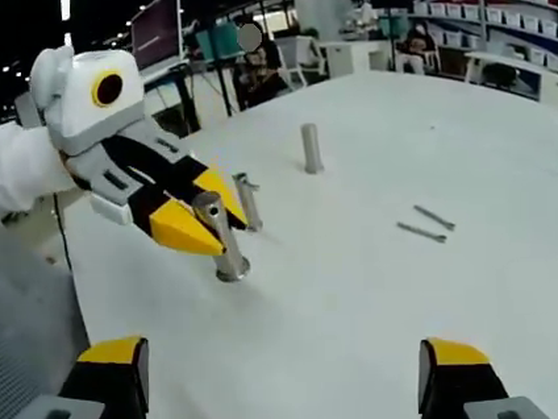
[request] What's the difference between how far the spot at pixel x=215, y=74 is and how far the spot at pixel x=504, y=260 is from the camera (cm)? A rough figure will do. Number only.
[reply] 186
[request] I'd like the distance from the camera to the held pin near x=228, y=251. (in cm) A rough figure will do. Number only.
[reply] 18
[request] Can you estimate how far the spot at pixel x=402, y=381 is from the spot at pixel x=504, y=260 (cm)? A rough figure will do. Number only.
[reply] 15
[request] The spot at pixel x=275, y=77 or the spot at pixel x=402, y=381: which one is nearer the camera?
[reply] spot at pixel x=402, y=381
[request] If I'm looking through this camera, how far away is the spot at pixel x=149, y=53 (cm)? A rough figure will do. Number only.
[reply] 73
